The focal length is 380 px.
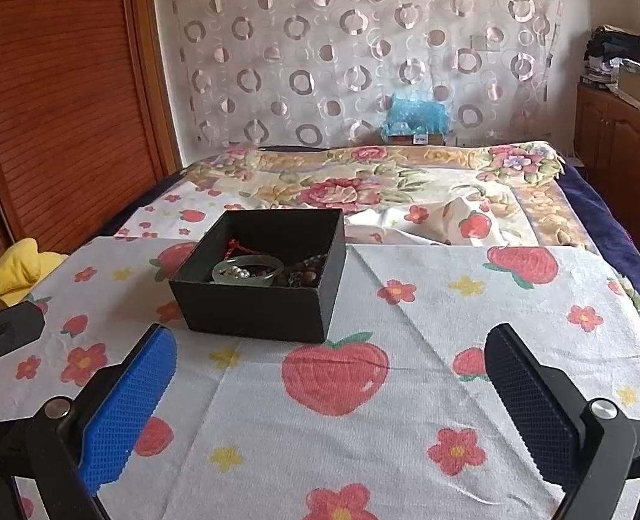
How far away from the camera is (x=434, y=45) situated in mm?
1744

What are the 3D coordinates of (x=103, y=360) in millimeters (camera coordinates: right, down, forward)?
(-196, 96, 297)

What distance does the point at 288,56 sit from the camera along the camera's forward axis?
1908mm

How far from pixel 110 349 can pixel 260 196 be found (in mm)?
974

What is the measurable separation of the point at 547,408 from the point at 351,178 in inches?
49.78

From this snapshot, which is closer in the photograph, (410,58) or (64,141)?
(64,141)

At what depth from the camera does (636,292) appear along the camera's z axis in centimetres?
61.9

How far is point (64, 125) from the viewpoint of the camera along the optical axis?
0.885m

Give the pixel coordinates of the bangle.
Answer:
[245, 270]

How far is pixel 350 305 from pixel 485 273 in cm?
13.6

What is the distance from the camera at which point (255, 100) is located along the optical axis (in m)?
2.091

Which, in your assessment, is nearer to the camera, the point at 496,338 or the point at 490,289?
the point at 496,338

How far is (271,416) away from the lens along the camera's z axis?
0.246m

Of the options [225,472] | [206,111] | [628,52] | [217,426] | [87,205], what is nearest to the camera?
[225,472]

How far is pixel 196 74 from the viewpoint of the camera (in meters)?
2.050

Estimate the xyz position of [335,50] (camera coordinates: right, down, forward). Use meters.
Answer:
(0.078, -1.140, 1.850)

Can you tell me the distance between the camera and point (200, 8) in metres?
1.808

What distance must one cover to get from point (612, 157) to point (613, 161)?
0.098 feet
